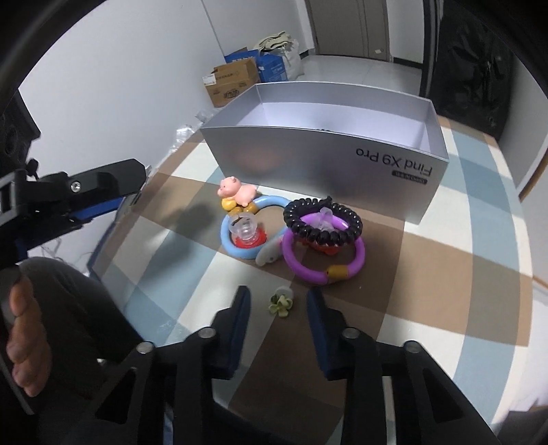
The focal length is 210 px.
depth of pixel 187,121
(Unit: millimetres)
Roughly 934 mm.
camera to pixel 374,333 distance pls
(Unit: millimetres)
Roughly 106 mm.
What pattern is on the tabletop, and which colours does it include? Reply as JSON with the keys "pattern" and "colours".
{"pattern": "checked", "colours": ["brown", "white", "blue-grey"]}
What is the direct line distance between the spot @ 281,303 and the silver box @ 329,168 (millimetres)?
Roughly 92 mm.
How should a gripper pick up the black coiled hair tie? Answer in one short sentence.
Pinch the coil gently from above and lift it slowly so that it doesn't drag the things it is resting on.
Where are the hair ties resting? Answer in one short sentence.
They are resting on a table, in front of an open grey box.
